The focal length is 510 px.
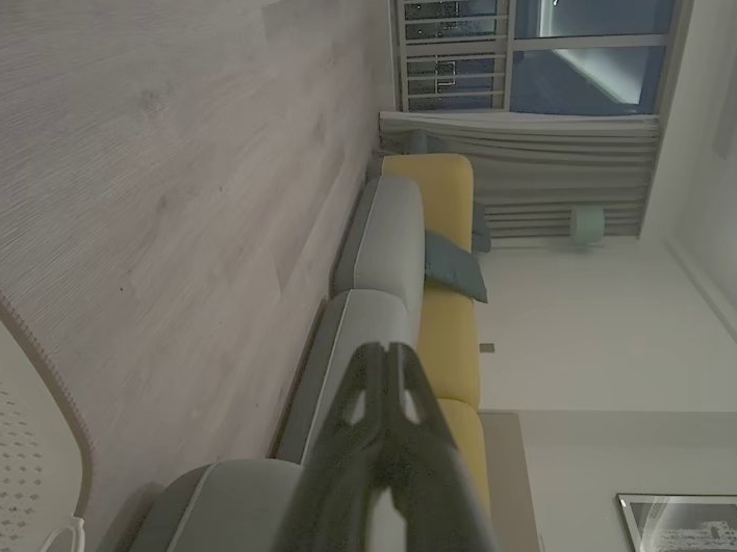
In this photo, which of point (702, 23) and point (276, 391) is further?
point (702, 23)

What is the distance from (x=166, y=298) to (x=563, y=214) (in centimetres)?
397.5

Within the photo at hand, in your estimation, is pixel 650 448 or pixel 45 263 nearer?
pixel 45 263

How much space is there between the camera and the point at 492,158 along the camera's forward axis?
13.464 ft

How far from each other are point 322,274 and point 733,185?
3.399 metres

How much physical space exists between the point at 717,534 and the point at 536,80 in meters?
3.461

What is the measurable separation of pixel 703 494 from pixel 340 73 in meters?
2.998

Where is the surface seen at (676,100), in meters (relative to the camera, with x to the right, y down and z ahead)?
(2.372, -1.366, 3.821)

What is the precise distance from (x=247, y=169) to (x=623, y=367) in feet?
8.731

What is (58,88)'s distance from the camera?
0.701 meters

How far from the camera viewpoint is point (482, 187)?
4241mm

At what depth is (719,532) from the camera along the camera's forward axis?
8.088 ft

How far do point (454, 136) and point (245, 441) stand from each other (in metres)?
3.265

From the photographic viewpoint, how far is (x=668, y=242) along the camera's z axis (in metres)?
4.362

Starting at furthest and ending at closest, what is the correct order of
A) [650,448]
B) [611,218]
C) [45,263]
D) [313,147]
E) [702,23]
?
[611,218], [702,23], [650,448], [313,147], [45,263]

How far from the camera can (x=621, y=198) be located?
13.776 feet

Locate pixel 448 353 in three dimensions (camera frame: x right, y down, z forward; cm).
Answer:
(40.9, 40.7, 261.8)

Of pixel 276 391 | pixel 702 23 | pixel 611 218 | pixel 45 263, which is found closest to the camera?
pixel 45 263

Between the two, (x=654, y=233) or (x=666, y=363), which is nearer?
(x=666, y=363)

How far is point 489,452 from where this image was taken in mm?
2528

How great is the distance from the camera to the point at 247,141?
4.442ft

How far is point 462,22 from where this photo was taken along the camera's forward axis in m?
3.892

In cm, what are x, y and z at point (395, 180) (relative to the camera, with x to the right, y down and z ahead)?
(15.4, -56.9, 305.5)
